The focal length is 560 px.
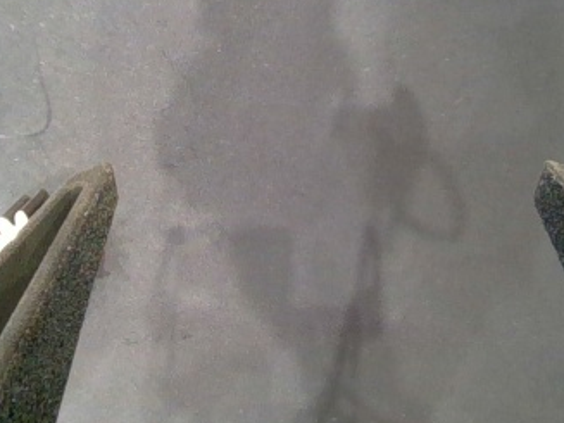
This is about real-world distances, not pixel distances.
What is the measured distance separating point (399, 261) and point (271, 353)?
0.091 m

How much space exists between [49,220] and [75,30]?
0.179 m

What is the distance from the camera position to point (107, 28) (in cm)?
25.2

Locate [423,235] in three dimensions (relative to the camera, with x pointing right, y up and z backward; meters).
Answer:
(0.075, -0.013, -0.299)

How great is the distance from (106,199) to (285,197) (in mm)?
173

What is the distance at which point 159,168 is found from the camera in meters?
0.279

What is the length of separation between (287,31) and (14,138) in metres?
0.142

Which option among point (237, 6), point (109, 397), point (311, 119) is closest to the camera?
point (237, 6)

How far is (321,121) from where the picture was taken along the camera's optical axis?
0.895 ft

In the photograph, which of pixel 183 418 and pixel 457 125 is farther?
pixel 183 418

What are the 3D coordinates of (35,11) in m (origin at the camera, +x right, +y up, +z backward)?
(-0.111, 0.090, -0.248)

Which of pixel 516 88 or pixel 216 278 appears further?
pixel 216 278

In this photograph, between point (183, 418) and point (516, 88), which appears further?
point (183, 418)

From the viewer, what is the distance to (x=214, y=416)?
343 millimetres

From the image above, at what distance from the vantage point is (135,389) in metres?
0.332

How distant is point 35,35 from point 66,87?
2.6cm

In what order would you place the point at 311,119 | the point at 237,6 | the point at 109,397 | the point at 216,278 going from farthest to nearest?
the point at 109,397 > the point at 216,278 > the point at 311,119 > the point at 237,6

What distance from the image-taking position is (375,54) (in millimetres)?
261

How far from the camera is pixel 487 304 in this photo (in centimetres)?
31.8

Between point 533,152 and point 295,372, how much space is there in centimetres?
17.9

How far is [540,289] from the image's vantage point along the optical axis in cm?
31.5

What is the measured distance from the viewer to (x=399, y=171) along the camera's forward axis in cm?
28.4

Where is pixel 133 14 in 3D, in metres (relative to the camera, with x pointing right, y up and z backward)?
(-0.067, 0.089, -0.251)
